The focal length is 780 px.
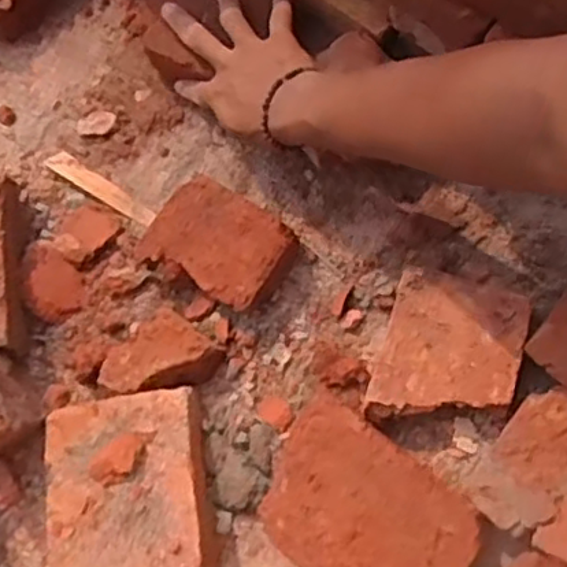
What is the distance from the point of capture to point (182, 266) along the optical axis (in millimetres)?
633

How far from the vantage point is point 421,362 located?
583 millimetres

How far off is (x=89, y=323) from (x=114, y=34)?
0.265 metres

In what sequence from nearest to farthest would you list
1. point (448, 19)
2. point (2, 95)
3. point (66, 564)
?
point (448, 19) < point (66, 564) < point (2, 95)

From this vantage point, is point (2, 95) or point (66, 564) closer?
point (66, 564)

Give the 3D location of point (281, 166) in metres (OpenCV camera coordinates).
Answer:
(-0.001, -0.099, 0.662)

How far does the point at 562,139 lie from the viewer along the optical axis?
1.175 ft

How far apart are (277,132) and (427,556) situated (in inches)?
12.34

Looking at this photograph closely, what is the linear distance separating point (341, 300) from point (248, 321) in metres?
0.075

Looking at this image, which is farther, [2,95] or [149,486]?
[2,95]

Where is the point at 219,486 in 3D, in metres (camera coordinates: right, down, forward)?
(-0.043, 0.146, 0.621)

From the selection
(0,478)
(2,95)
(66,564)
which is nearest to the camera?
(66,564)

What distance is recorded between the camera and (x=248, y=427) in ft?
2.075

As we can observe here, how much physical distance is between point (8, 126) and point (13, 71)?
5.4 centimetres

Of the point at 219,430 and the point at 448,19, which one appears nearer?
the point at 448,19

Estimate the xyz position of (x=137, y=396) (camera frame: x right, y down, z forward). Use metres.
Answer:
(-0.103, 0.079, 0.618)

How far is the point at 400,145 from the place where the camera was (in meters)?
0.469

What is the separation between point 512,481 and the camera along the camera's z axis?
556mm

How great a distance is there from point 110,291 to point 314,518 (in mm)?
248

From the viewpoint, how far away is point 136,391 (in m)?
0.619

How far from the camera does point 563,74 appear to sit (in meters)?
0.347

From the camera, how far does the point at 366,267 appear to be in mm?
639

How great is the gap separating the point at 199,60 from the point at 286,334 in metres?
0.240
